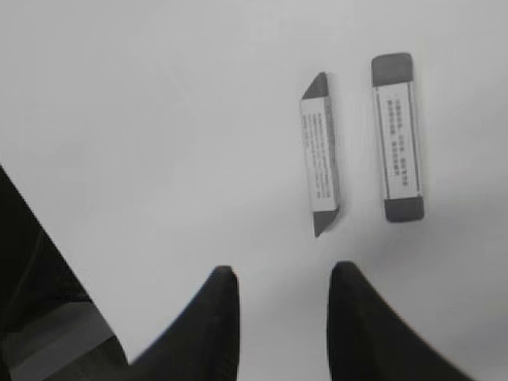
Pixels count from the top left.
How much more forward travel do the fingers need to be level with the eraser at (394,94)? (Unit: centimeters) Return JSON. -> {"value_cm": 9.1}
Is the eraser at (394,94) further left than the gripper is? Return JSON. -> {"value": false}
